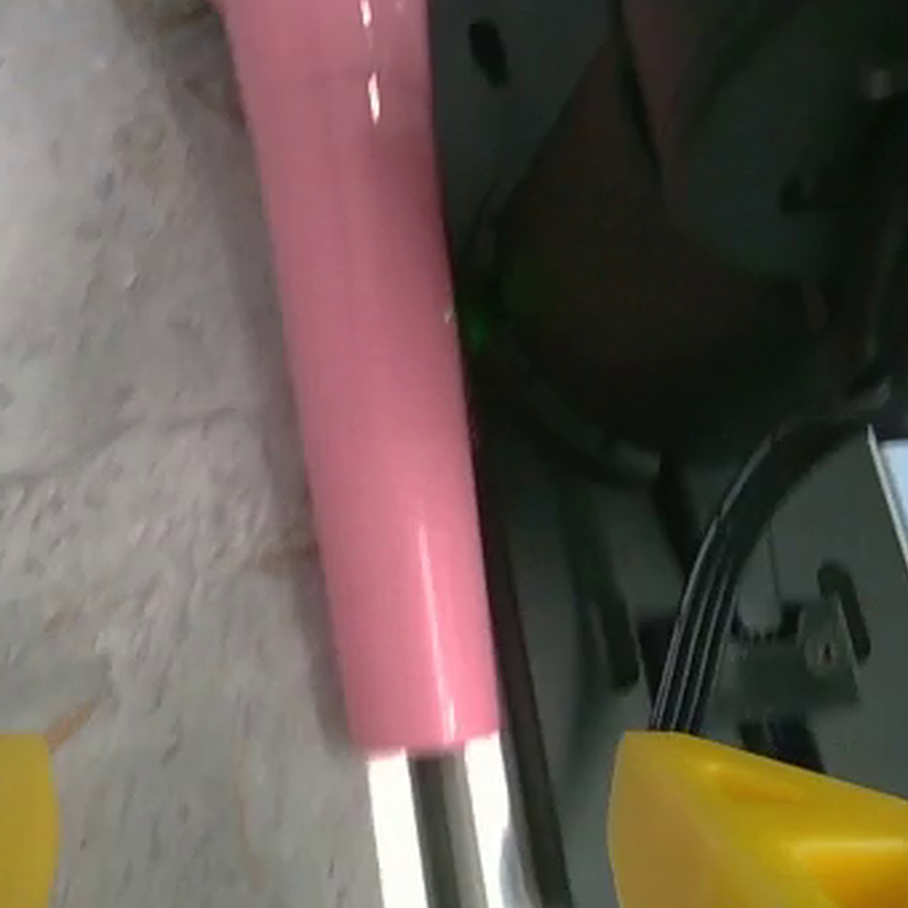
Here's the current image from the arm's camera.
How much reach is still needed along the approach axis to get level with the pink toy microphone at (372, 292)? Roughly is fine. Spell it out. Answer: eighty millimetres
How much reach is still needed along the approach axis to get level with the metal rail at (425, 882)? Roughly is fine. Spell it out. Answer: thirty-nine millimetres
The metal rail at (425, 882) - right of the hand or not? Return a boolean. Answer: true
Which horizontal and vertical shift centers the end effector on the pink toy microphone at (372, 292)? Roughly is fine. Spell it out. Answer: six millimetres to the right, then nineteen millimetres up
